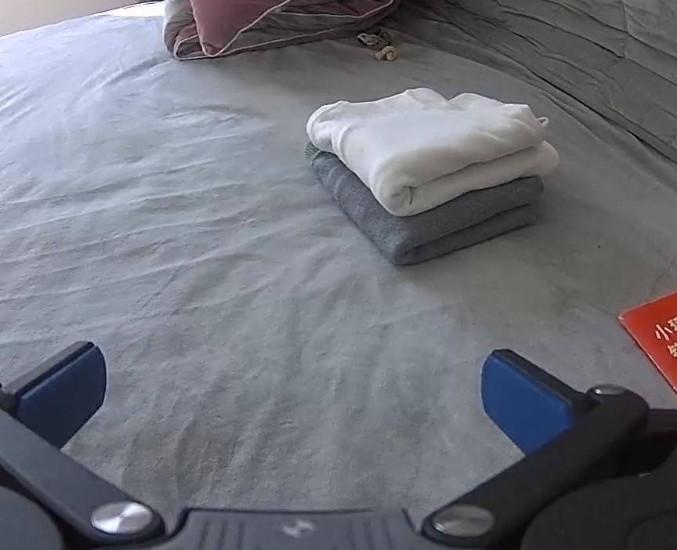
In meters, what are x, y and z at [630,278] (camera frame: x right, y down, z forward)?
(0.234, 0.008, 0.428)

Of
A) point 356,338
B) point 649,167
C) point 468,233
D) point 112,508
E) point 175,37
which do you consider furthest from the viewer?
point 175,37

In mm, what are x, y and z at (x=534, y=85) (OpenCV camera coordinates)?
(267, -248, 724)

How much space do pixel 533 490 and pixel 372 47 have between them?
3.150ft

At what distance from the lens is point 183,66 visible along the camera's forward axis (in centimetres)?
92.2

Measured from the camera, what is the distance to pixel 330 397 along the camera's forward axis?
358mm

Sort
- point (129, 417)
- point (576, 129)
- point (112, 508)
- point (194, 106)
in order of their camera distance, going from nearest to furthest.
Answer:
point (112, 508)
point (129, 417)
point (576, 129)
point (194, 106)

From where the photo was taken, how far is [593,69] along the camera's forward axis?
0.65 m

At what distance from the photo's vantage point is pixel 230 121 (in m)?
0.70

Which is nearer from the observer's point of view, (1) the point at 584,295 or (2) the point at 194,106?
(1) the point at 584,295

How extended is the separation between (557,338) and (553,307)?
3.3 cm

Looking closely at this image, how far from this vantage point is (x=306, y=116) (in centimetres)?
70.0

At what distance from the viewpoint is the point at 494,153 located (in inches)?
18.20

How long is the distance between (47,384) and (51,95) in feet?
2.99

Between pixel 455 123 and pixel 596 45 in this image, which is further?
pixel 596 45

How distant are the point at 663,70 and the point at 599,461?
0.64 m

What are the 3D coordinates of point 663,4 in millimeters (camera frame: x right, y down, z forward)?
(358, -277, 508)

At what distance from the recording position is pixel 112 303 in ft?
1.42

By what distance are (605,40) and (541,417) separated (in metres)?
0.68

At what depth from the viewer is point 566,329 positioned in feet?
1.29

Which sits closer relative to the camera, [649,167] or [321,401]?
[321,401]

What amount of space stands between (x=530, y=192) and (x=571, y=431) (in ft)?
1.45

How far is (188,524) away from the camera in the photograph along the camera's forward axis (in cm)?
5.8
